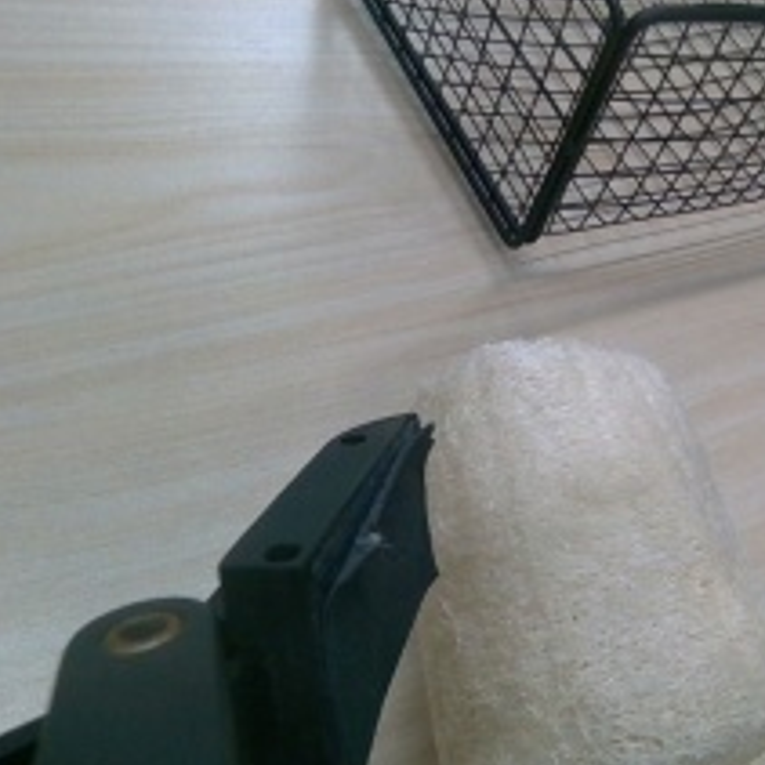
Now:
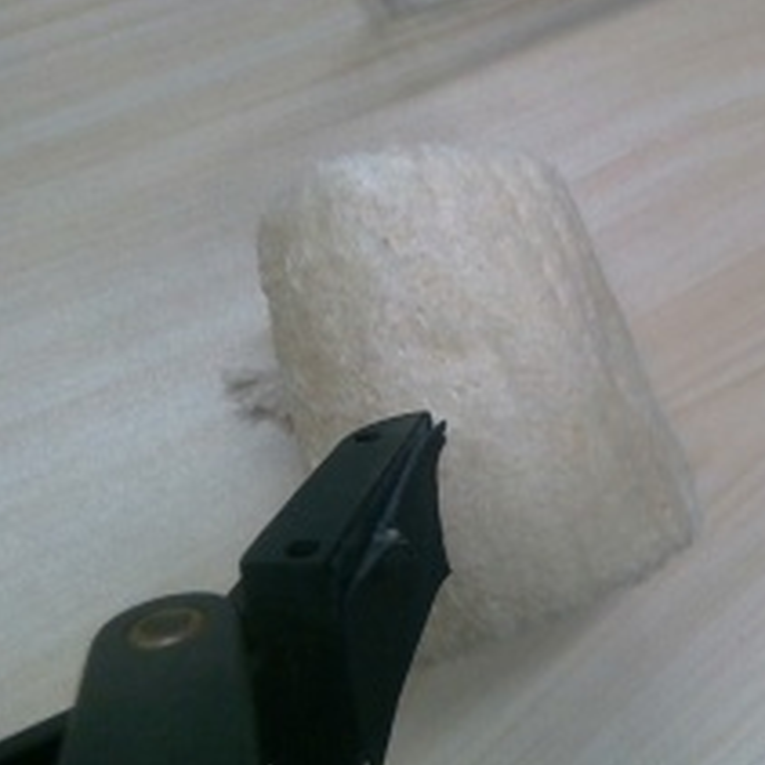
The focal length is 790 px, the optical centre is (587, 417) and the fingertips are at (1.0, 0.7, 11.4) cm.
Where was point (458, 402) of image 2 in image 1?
[597, 549]
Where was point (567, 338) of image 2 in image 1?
[694, 503]
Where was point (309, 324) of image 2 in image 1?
[461, 474]
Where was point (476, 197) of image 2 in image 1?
[614, 382]
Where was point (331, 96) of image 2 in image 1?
[457, 331]
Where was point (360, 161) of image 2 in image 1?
[520, 346]
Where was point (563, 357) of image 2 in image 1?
[691, 517]
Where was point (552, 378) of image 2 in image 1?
[683, 534]
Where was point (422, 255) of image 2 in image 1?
[570, 420]
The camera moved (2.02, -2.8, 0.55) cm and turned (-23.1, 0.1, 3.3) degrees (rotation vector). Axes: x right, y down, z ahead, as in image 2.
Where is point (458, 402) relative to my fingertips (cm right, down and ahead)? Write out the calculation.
Same point in image 1: (597, 549)
Lens distortion: small
Corrected for the turn = (597, 549) rotated by (23.1, -0.1, -3.3) degrees = (594, 225)
Parallax in y = 225 - 402 = -177 px
Pixels from centre = 225 - 417 = -192 px
Depth = (focal length × move down - pixels from centre × move ahead) / parallax = (790 × (-2.8) - (-192) × 0.55) / (-177) = (-2212 - (-105.6)) / (-177) = -2106.4 / (-177) = 11.9 cm
Right of the camera = (x - centre x) × depth / focal length = (458 - 587) × 11.9 / 790 = -1.9 cm
Down from the camera = (y - centre y) × depth / focal length = (402 - 417) × 11.9 / 790 = -0.2 cm
From the fingertips = (right, down, depth) - fingertips = (-1.9, -0.2, 11.9) - (1.0, 0.7, 11.4) = (-2.9, -0.9, 0.5) cm
Is that point where the fingertips would close? maybe
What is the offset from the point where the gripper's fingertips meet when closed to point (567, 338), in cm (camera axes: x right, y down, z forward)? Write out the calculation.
Same point in image 1: (694, 503)
Lens distortion: small
Corrected for the turn = (694, 503) rotated by (23.1, -0.1, -3.3) degrees = (692, 171)
Parallax in y = 171 - 338 = -167 px
Pixels from centre = 171 - 417 = -246 px
Depth = (focal length × move down - pixels from centre × move ahead) / parallax = (790 × (-2.8) - (-246) × 0.55) / (-167) = (-2212 - (-135.3)) / (-167) = -2076.7 / (-167) = 12.4 cm
Right of the camera = (x - centre x) × depth / focal length = (567 - 587) × 12.4 / 790 = -0.3 cm
Down from the camera = (y - centre y) × depth / focal length = (338 - 417) × 12.4 / 790 = -1.2 cm
From the fingertips = (right, down, depth) - fingertips = (-0.3, -1.2, 12.4) - (1.0, 0.7, 11.4) = (-1.3, -1.9, 1.0) cm
Is that point where the fingertips would close? no
